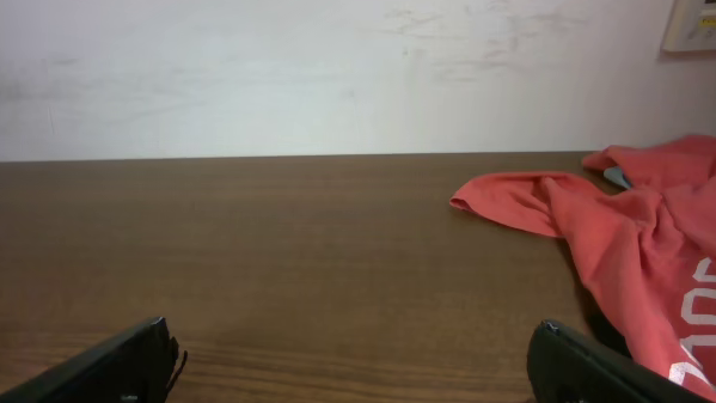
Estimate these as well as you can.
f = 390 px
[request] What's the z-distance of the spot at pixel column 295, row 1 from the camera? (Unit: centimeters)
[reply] 52.7
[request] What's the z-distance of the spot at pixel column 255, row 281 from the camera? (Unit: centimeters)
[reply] 37.5
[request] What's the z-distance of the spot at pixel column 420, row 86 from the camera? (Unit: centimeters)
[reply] 56.9
